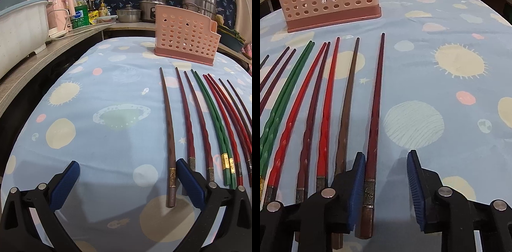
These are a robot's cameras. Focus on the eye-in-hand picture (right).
* **range to the point at 328,204:** 7.2 cm.
* **range to the point at 424,12:** 28.8 cm.
* **range to the point at 367,232:** 10.2 cm.
* **range to the point at 317,53:** 22.4 cm.
* **range to the point at 283,79:** 19.7 cm.
